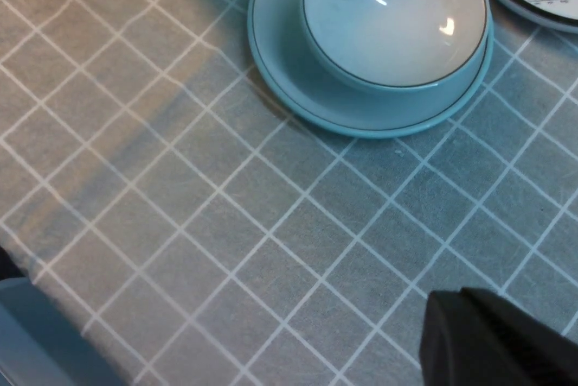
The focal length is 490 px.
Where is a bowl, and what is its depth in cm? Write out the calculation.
Position in the image: (397, 43)
Opposite edges: (307, 43), (484, 43)
Span in the image = 484 − 307 = 177 px
Actual span ≈ 11.9 cm
Depth = focal length × actual span ÷ span in the image = 490 × 11.9 ÷ 177 = 32.9 cm
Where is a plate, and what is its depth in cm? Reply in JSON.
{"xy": [360, 113], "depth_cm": 35.3}
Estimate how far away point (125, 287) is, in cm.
33.2
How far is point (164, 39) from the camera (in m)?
0.381
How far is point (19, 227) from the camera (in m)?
0.341
